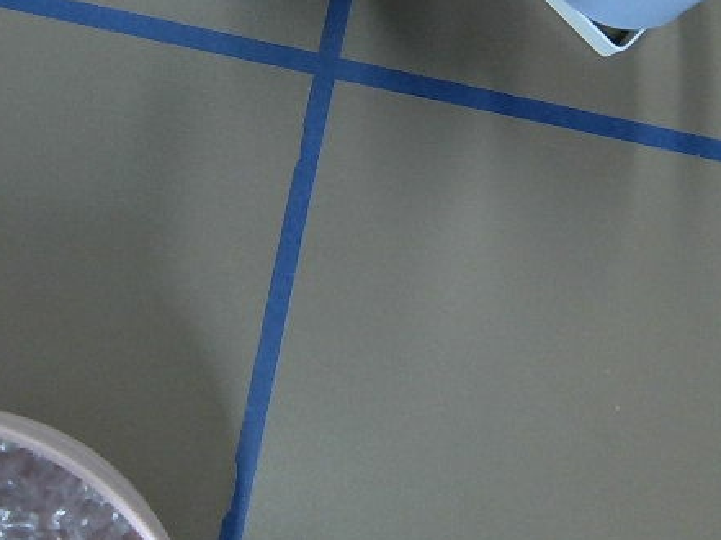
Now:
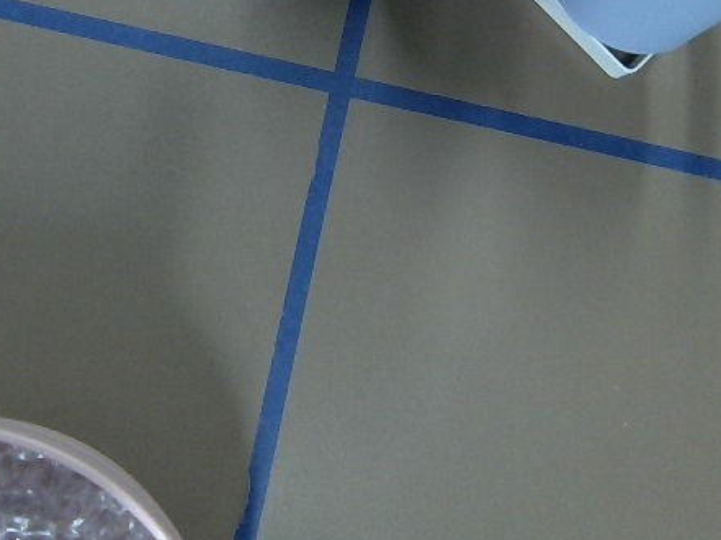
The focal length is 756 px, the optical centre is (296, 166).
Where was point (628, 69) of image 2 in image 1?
[618, 47]
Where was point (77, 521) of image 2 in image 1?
[59, 512]
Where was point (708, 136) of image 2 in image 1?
[699, 115]
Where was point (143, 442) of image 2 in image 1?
[127, 432]
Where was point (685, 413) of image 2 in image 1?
[678, 395]
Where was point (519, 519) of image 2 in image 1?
[510, 505]
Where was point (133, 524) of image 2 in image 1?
[116, 515]
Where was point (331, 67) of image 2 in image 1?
[315, 49]
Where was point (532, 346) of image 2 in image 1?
[522, 329]
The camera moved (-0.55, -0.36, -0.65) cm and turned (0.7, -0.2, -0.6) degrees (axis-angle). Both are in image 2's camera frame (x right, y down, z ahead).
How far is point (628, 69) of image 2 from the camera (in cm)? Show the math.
Match in image 1: (618, 47)
Lens distortion: small
Without the rotation = (618, 47) rotated by (-0.7, 0.2, 0.6) degrees = (622, 60)
Disparity in y = 60 − 69 = -9 px, too small to triangulate
Depth by eye ≈ 35.9 cm
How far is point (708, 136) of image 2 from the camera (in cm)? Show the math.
Match in image 1: (699, 115)
Lens distortion: small
Without the rotation = (699, 115) rotated by (-0.7, 0.2, 0.6) degrees = (703, 128)
Disparity in y = 128 − 136 = -8 px, too small to triangulate
Depth by eye ≈ 36.8 cm
